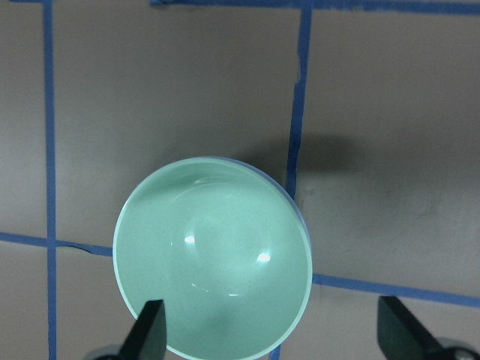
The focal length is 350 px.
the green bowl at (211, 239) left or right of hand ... Left.
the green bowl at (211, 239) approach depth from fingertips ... 6 inches.
